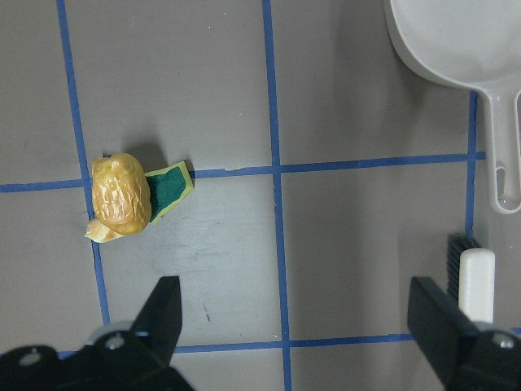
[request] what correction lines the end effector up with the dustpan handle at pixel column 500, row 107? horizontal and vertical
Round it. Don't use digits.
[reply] Right: twenty-two centimetres, then up: eight centimetres
